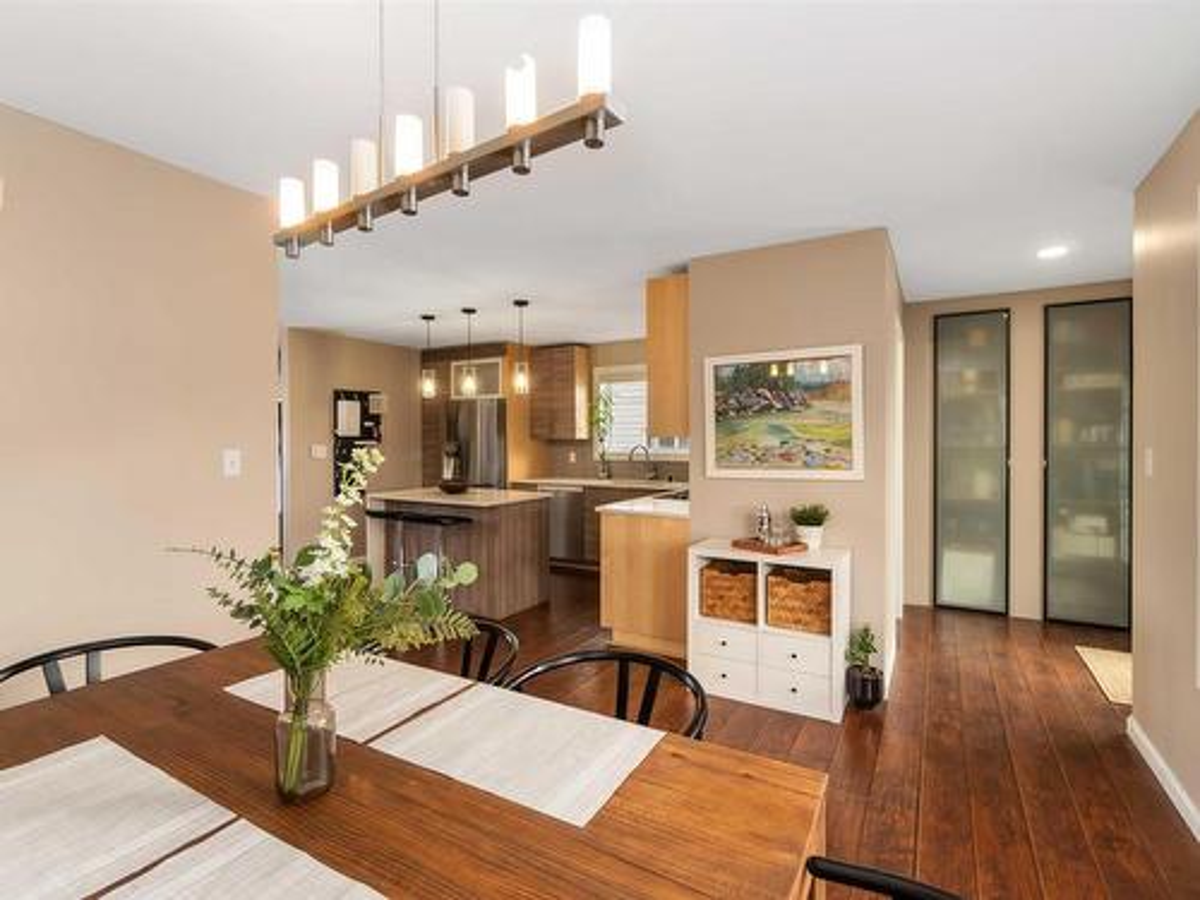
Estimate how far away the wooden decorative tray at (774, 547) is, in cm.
312.6
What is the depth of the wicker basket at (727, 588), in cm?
318.9
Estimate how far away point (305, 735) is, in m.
1.047
